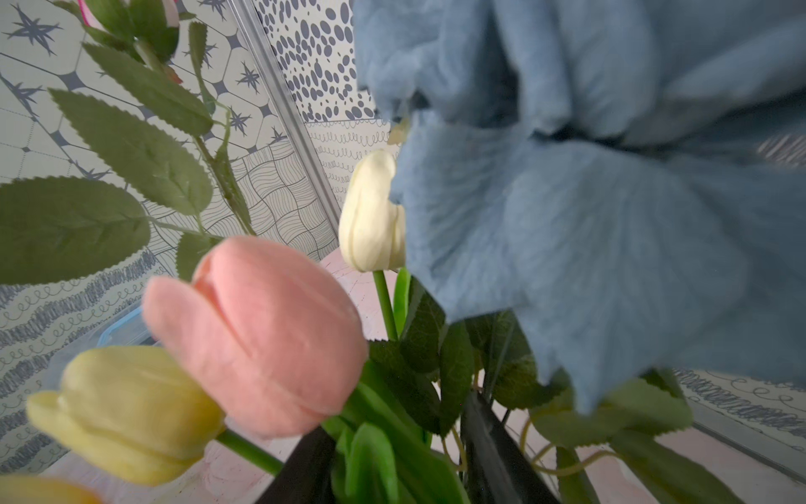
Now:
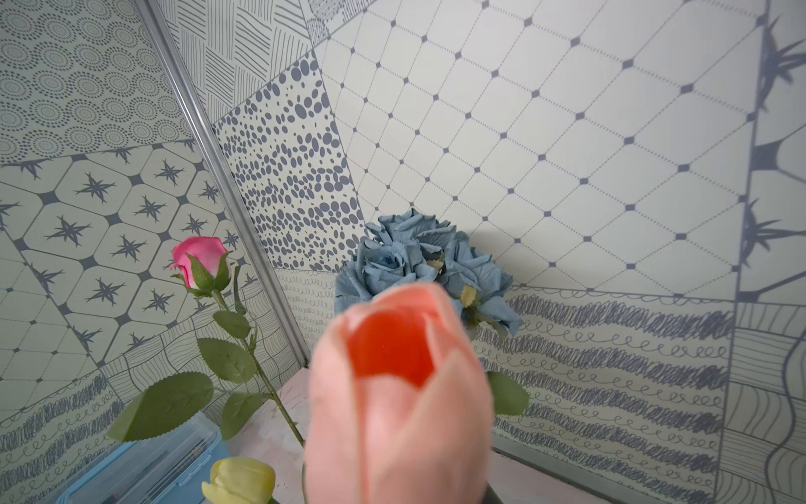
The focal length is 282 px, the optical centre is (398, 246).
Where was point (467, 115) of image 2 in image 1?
out of view
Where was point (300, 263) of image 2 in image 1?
[334, 111]
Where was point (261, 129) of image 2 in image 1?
out of view
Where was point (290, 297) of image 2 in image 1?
[325, 162]
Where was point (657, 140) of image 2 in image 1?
out of view
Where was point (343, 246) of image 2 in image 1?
hidden
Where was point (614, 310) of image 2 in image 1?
out of view
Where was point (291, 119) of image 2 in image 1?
out of view
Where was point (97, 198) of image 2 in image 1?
out of view
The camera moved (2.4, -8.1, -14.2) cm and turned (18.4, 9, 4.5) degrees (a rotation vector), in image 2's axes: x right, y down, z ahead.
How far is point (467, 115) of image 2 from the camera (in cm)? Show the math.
Match in image 1: out of view, so can't triangulate
Estimated depth ≈ 31.0 cm
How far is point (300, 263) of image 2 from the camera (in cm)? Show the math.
Match in image 1: (334, 111)
Lens distortion: small, but non-square pixels can throw off triangulation
Estimated depth ≈ 64.8 cm
